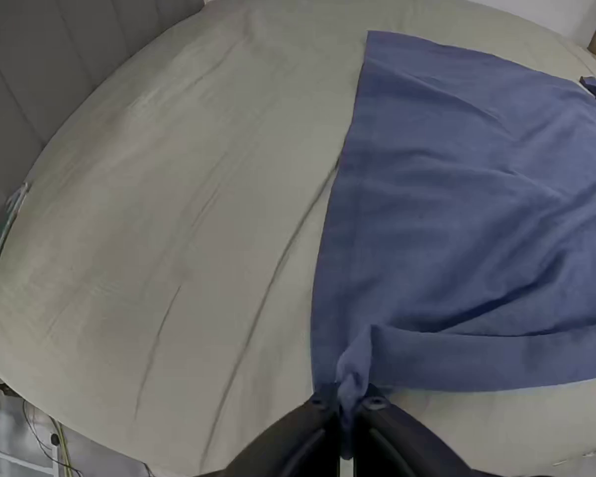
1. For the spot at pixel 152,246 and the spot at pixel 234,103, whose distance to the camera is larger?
the spot at pixel 234,103
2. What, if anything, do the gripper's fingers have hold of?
A corner of blue cloth
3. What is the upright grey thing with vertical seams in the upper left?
It looks like a padded headboard.
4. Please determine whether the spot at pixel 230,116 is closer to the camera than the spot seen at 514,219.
no
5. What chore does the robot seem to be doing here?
Folding or spreading fabric
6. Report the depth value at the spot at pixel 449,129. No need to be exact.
21 cm
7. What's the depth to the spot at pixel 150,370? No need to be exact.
14 cm
